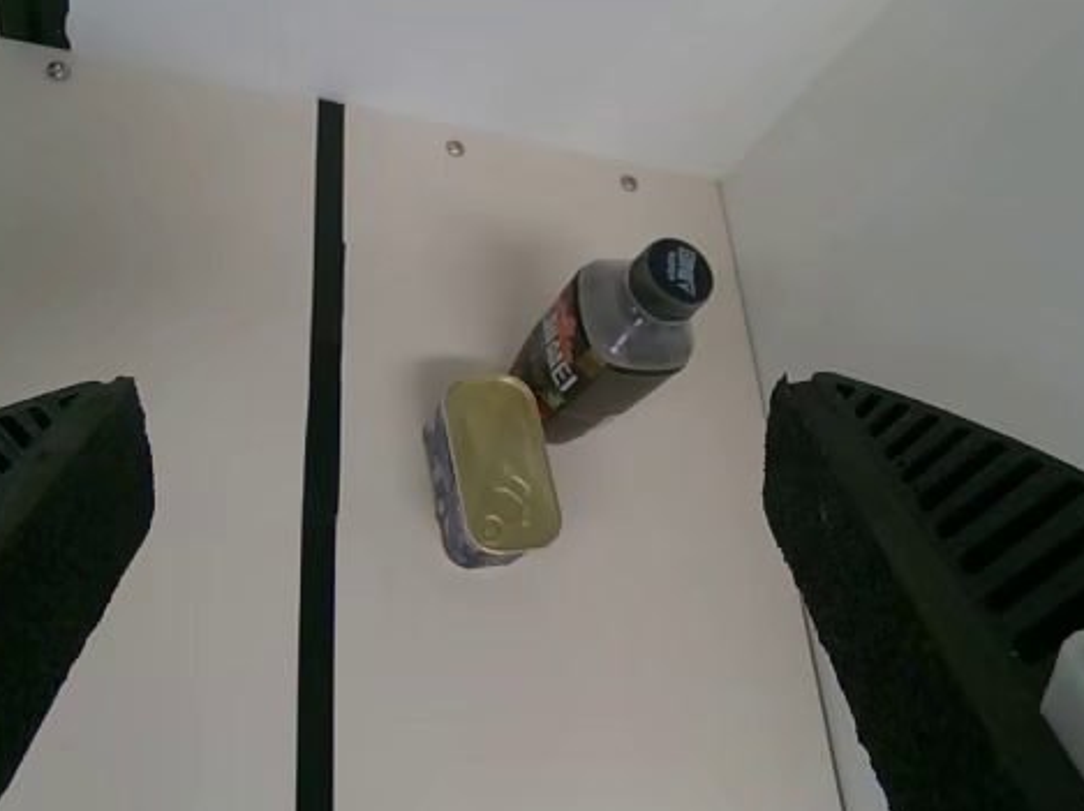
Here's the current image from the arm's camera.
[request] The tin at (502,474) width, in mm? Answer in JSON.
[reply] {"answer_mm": 64}
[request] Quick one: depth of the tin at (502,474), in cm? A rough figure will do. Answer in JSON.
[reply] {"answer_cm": 49}
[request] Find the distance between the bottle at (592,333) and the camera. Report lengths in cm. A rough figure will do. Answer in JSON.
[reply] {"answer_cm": 47}
